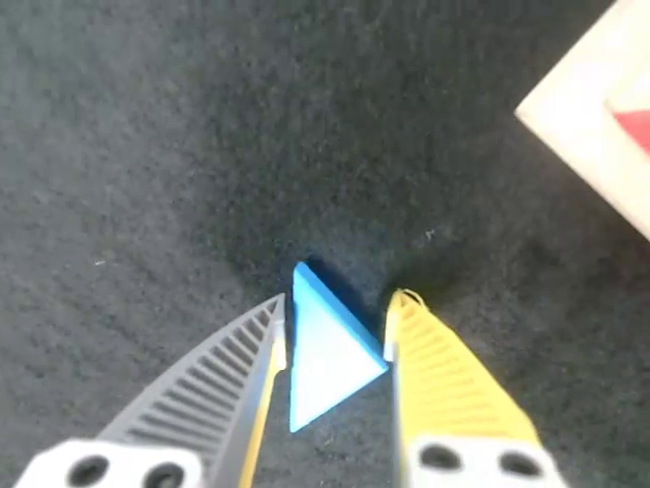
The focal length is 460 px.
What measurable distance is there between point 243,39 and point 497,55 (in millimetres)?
47

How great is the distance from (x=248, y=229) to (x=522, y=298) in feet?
0.206

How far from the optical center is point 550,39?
8.3cm

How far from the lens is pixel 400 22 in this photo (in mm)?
84

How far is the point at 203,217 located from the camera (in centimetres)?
10.3

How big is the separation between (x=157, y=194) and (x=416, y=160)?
5.6 cm

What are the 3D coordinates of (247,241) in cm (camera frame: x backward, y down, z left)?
(-10.4, 0.1, 1.5)

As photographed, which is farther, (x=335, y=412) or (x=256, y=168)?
(x=335, y=412)

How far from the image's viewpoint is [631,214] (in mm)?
93

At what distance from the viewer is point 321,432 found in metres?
0.124

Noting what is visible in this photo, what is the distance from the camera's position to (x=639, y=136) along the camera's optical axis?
0.087 metres

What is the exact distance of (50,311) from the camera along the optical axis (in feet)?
0.385

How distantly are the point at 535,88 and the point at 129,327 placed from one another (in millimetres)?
106

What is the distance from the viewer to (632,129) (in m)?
0.086

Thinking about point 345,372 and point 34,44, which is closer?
point 34,44

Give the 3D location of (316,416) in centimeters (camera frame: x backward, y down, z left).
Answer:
(-12.0, 4.6, -0.1)

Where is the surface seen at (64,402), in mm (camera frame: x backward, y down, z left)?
(-129, 46, 69)

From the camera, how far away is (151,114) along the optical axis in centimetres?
9.6

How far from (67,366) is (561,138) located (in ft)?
0.425

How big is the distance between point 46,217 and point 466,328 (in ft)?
0.330
